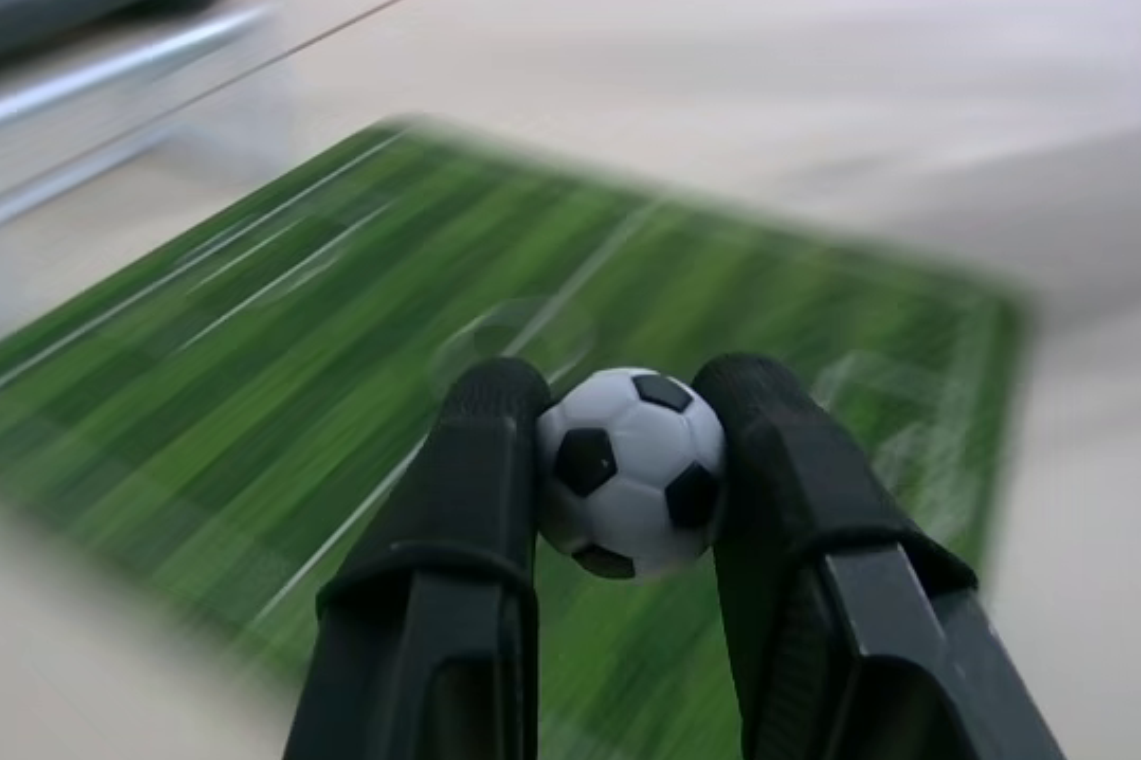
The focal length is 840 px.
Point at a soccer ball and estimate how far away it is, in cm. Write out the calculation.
Pixel: (627, 471)
Edge pixels: (631, 369), (631, 576)
Apparent size = 576 - 369 = 207 px
True size ≈ 2.1 cm
Depth = focal length · true size / apparent size = 840 · 2.1 / 207 = 8.5 cm
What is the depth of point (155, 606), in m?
0.156
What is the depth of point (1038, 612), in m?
0.153
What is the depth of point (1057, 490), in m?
0.177
